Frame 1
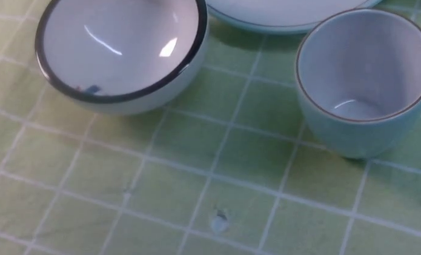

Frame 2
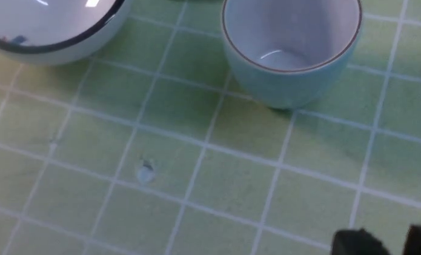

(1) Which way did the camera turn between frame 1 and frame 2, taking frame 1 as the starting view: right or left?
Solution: right
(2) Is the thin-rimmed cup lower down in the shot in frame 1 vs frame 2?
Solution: yes
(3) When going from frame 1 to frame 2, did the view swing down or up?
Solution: down
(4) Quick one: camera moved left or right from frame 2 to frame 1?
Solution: left
